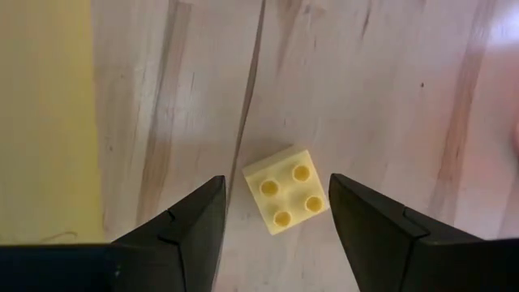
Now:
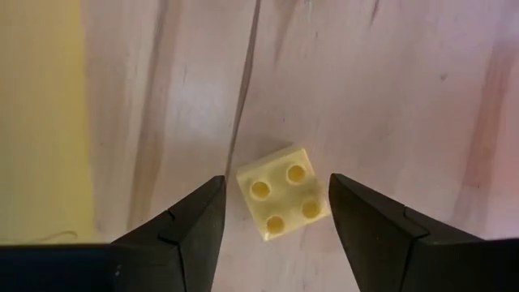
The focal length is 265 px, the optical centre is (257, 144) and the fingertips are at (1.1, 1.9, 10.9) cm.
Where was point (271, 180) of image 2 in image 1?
[279, 178]
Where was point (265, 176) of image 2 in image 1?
[273, 175]
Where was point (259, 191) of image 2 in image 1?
[267, 189]
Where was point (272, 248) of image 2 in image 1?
[275, 241]
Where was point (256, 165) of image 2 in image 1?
[264, 165]
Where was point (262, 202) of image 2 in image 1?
[270, 199]
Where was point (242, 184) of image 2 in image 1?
[250, 183]
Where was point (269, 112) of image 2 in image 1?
[272, 115]
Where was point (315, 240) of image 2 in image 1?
[315, 232]
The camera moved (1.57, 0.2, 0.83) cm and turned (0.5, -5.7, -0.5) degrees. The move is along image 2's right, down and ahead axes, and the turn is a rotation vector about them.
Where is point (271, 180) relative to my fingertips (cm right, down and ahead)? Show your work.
Same point in image 1: (279, 178)
Lens distortion: small
Corrected for the turn = (279, 178) rotated by (-0.5, 5.7, 0.5) degrees = (306, 181)
Shift in x = 306 - 271 = 35 px
Pixels from centre = 306 - 257 = 49 px
Depth = (focal length · move right - pixels from centre · move ahead) / shift = (265 · 1.57 - 49 · 0.83) / 35 = (416.05 - 40.67) / 35 = 375.38 / 35 = 10.7 cm
Right of the camera = (x - centre x) · depth / focal length = (271 - 257) · 10.7 / 265 = 0.6 cm
Down from the camera = (y - centre y) · depth / focal length = (180 - 144) · 10.7 / 265 = 1.5 cm
From the fingertips = (right, down, depth) - fingertips = (0.6, 1.5, 10.7) - (1.1, 1.9, 10.9) = (-0.5, -0.4, -0.2) cm
If I closed now, would that point be between the fingertips? yes
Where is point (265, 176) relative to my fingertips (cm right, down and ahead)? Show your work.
Same point in image 1: (273, 175)
Lens distortion: small
Corrected for the turn = (273, 175) rotated by (-0.5, 5.7, 0.5) degrees = (299, 178)
Shift in x = 299 - 265 = 34 px
Pixels from centre = 299 - 257 = 42 px
Depth = (focal length · move right - pixels from centre · move ahead) / shift = (265 · 1.57 - 42 · 0.83) / 34 = (416.05 - 34.86) / 34 = 381.19 / 34 = 11.2 cm
Right of the camera = (x - centre x) · depth / focal length = (265 - 257) · 11.2 / 265 = 0.3 cm
Down from the camera = (y - centre y) · depth / focal length = (176 - 144) · 11.2 / 265 = 1.4 cm
From the fingertips = (right, down, depth) - fingertips = (0.3, 1.4, 11.2) - (1.1, 1.9, 10.9) = (-0.8, -0.5, 0.3) cm
If I closed now, would that point be between the fingertips? yes
